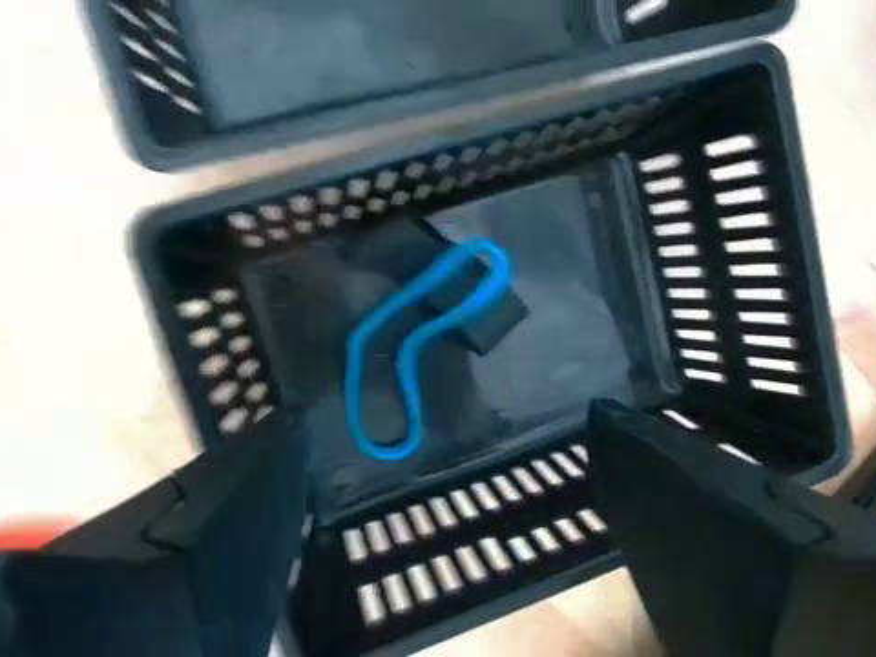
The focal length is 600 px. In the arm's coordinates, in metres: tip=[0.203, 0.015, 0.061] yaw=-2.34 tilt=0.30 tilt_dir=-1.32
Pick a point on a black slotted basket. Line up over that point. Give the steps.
Black slotted basket: at (656, 165)
Where the gripper would land: (398, 362)
Gap right in the image ~ 0.079 m
Gap up in the image ~ 0.060 m
Image right, in the arm's axes = (cos(yaw), sin(yaw)) = (cos(-2.34), sin(-2.34)) = (-0.696, -0.718)
Image up, in the arm's axes = (-sin(yaw), cos(yaw)) = (0.718, -0.696)
Move = gap right * image right + gap up * image up = 0.079 * (-0.696, -0.718) + 0.060 * (0.718, -0.696) = (-0.012, -0.098) m
New position = tip + move = (0.203, 0.015) + (-0.012, -0.098) = (0.191, -0.083) m
Length of the move = sqrt((-0.012)**2 + (-0.098)**2) = 0.099 m
Lined up before the move (within 0.02 m)? 0.099 >= 0.02, so no
